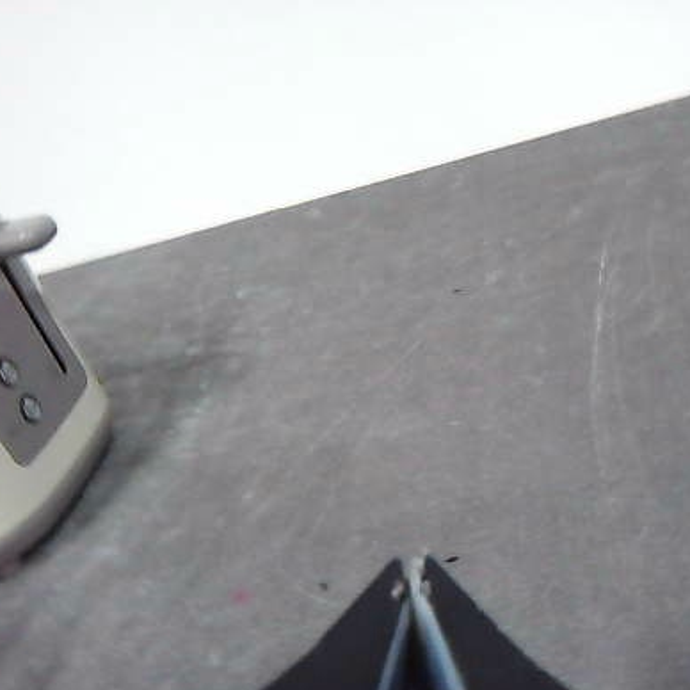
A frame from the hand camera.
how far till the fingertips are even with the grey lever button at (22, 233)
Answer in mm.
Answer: 275 millimeters
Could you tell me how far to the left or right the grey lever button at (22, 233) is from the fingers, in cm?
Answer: Left: 18.0 centimeters
